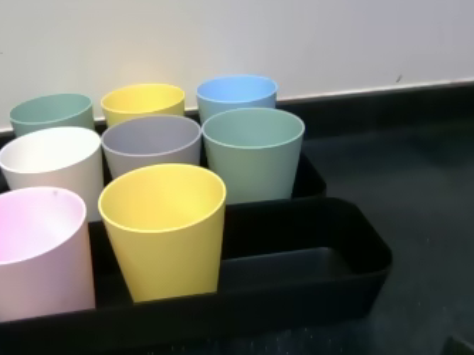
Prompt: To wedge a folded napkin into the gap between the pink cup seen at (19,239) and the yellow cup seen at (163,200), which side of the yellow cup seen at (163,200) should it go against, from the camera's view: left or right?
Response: left

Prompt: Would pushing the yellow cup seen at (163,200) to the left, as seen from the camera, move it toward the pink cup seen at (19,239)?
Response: yes

